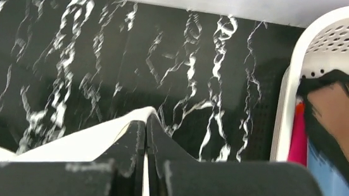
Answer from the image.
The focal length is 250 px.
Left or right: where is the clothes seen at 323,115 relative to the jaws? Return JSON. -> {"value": "right"}
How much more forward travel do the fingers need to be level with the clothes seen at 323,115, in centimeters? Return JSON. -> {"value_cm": 1.8}
